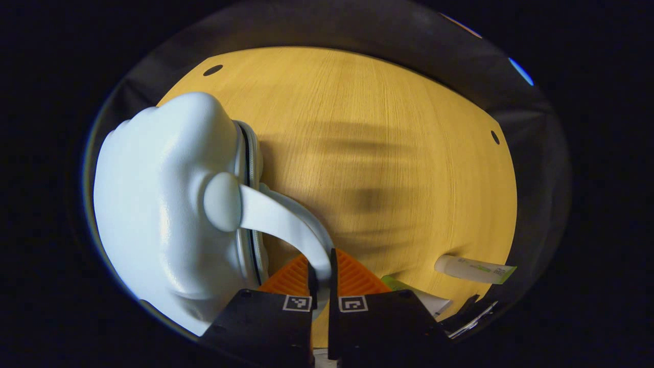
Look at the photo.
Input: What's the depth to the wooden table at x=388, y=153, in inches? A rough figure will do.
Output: 9
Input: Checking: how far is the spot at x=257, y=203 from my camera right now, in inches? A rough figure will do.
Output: 4
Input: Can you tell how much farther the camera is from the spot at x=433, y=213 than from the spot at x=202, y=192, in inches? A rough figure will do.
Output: 6
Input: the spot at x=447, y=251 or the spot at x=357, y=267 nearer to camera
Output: spot at x=357, y=267
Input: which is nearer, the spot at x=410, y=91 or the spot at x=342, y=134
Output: spot at x=342, y=134
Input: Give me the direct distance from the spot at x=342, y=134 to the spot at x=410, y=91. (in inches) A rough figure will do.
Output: 9
